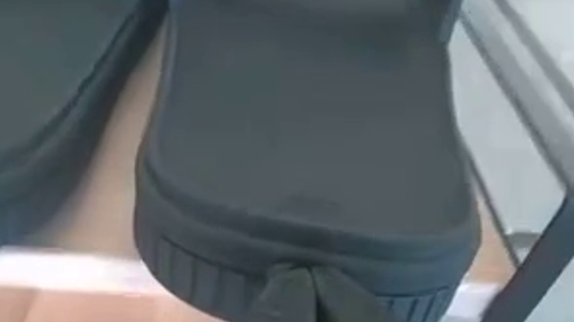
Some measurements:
(1) Compute the depth of the spot at (104, 321) in camera coordinates.
Solution: Around 304 mm.
(2) Compute the depth of the spot at (264, 139) in camera coordinates.
Solution: Around 149 mm.
(3) Compute the depth of the spot at (182, 262) in camera coordinates.
Solution: Around 129 mm.
(4) Compute the depth of the spot at (338, 123) in camera coordinates.
Solution: Around 159 mm.
